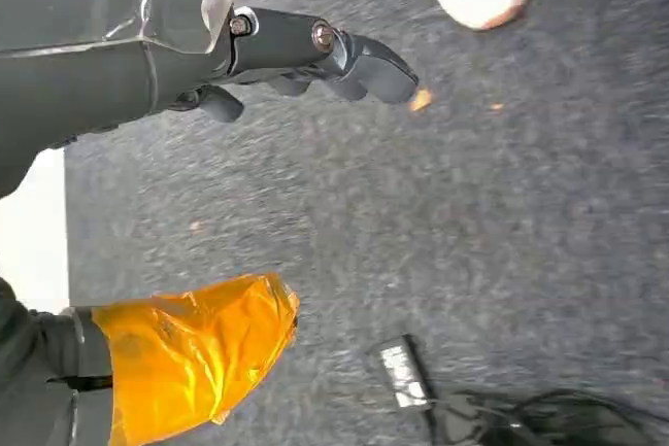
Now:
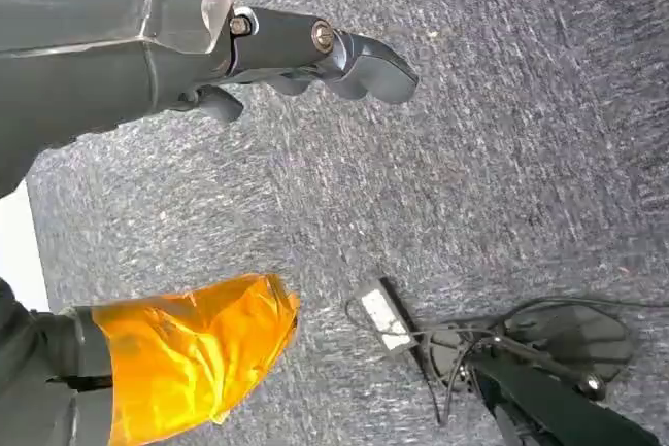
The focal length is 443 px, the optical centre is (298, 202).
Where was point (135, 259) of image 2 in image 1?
[160, 262]
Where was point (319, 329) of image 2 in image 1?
[332, 369]
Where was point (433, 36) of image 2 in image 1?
[496, 108]
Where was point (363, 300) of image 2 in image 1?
[383, 353]
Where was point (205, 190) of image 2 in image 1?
[241, 210]
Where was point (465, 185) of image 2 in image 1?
[505, 262]
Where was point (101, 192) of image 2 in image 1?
[135, 190]
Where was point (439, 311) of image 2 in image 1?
[458, 379]
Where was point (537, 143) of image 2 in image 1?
[586, 237]
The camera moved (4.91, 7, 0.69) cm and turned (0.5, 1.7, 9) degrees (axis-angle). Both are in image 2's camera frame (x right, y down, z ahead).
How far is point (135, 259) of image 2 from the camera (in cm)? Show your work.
In image 1: (160, 262)
Lens distortion: small
With the camera's turn undone = (160, 262) rotated by (-0.5, -1.7, -9) degrees = (157, 289)
Parallax in y = 289 - 259 = 30 px
Pixels from centre = 289 - 202 = 87 px
Depth = (focal length × move down - pixels from centre × move ahead) / parallax = (443 × 7 - 87 × 0.69) / 30 = (3101 - 60.03) / 30 = 3040.97 / 30 = 101.4 cm
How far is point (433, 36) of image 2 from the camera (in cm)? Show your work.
In image 1: (496, 108)
Lens distortion: small
With the camera's turn undone = (496, 108) rotated by (-0.5, -1.7, -9) degrees = (464, 85)
Parallax in y = 85 - 36 = 49 px
Pixels from centre = 85 - 202 = -117 px
Depth = (focal length × move down - pixels from centre × move ahead) / parallax = (443 × 7 - (-117) × 0.69) / 49 = (3101 - (-80.73)) / 49 = 3181.73 / 49 = 64.9 cm
